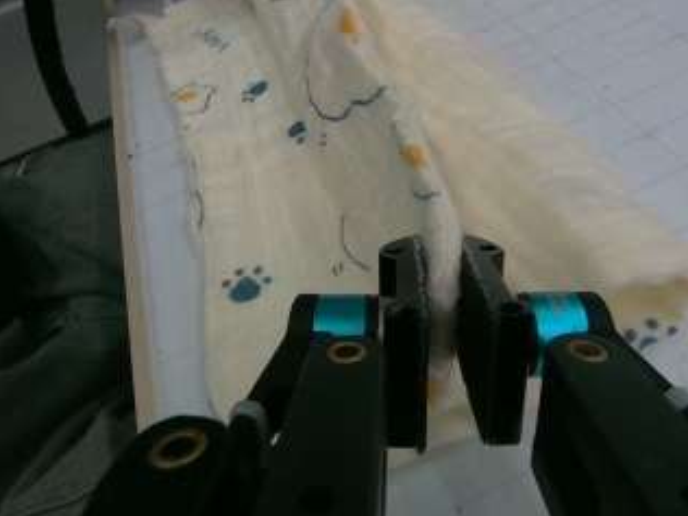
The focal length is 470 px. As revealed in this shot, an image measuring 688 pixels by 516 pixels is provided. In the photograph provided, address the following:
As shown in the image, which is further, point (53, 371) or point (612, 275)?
point (53, 371)

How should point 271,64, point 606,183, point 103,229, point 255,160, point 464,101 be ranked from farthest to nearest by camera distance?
point 103,229 > point 271,64 > point 255,160 > point 464,101 > point 606,183

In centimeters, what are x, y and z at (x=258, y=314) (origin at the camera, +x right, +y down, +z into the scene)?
(-2.9, 1.9, 16.5)

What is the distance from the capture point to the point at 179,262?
19.0 cm

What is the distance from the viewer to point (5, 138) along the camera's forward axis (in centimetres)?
136.7

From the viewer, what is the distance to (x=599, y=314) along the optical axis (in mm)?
76

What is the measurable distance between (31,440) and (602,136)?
30.7 centimetres

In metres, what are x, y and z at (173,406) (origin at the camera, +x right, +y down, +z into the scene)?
(-0.053, 0.047, 0.154)

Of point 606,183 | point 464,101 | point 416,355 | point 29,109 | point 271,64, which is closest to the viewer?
point 416,355

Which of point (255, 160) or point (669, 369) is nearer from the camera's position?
point (669, 369)

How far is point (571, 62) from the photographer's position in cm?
19.4

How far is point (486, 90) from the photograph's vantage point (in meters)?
0.185

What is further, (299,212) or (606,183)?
(299,212)

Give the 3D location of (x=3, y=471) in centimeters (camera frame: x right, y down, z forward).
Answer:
(-16.9, 10.7, 25.1)

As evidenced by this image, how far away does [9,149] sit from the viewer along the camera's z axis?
132.5 cm

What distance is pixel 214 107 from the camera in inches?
9.69

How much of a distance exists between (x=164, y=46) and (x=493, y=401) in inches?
11.85

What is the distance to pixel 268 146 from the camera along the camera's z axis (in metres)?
0.216

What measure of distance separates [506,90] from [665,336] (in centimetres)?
11.6

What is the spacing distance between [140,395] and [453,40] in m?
0.189

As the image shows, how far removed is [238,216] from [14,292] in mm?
211

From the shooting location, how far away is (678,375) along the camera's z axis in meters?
0.115

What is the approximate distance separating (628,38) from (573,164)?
86 mm
